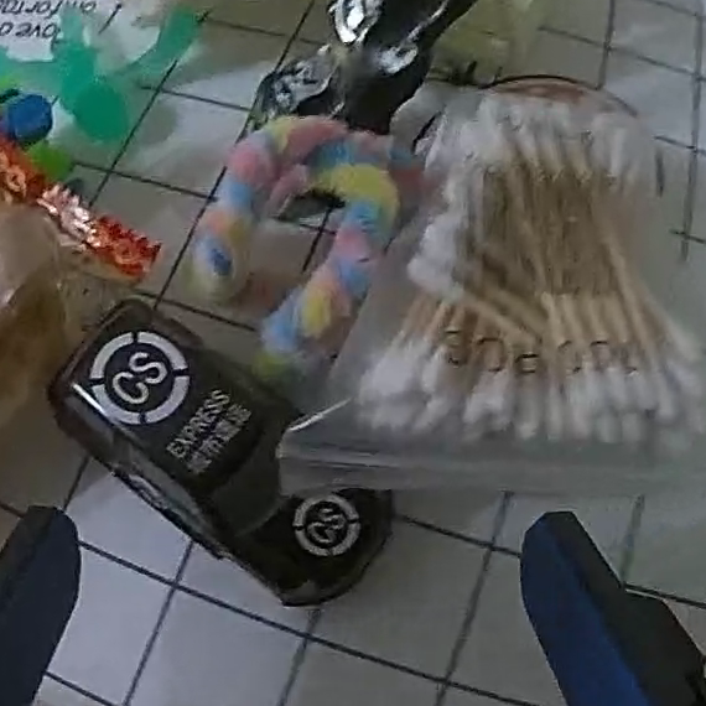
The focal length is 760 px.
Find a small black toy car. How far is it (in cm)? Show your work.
Position in the image: (219, 446)
Edges: (86, 343), (363, 574)
Apparent span = √((363 - 86)² + (574 - 343)²) = 361 px
Actual span ≈ 6.9 cm
Distance = focal length × actual span / apparent span = 760 × 6.9 / 361 = 14.5 cm
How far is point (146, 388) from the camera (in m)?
0.139
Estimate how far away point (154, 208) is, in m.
0.190
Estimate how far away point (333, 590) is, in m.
0.138
